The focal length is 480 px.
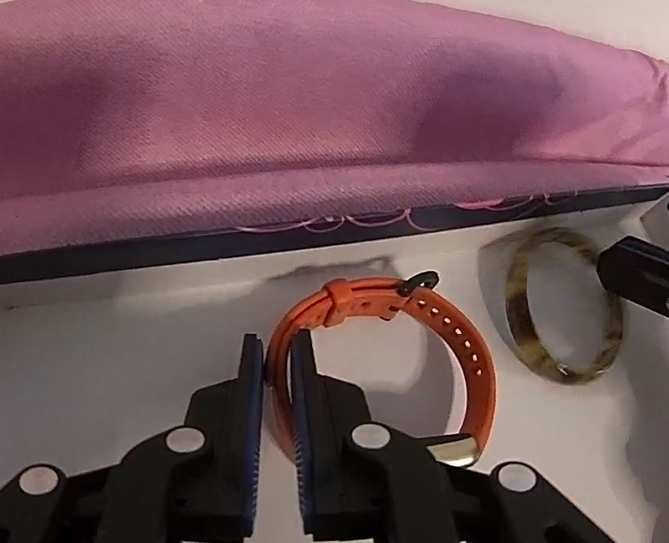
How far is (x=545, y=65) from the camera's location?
0.204m

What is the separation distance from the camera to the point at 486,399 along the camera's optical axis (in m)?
0.135

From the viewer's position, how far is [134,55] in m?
0.147

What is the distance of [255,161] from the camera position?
19.9cm

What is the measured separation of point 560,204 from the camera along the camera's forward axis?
168 mm

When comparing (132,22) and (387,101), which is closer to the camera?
(132,22)

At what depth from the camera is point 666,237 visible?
20.5 cm

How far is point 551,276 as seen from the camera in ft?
0.597

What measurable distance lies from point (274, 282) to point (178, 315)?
31 mm

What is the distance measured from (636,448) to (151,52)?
24.9 centimetres

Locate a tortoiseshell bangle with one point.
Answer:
(517, 288)

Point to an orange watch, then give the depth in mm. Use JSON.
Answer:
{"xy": [469, 345], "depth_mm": 145}

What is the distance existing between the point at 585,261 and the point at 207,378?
162 millimetres

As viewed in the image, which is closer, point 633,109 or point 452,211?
point 452,211

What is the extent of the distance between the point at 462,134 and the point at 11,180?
0.212m

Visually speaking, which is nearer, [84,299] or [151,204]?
[84,299]

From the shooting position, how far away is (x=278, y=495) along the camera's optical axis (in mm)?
123

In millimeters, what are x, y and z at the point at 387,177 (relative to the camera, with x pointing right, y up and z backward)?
(21, 36, -180)

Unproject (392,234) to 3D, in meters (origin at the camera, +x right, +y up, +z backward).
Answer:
(0.018, 0.011, -0.145)
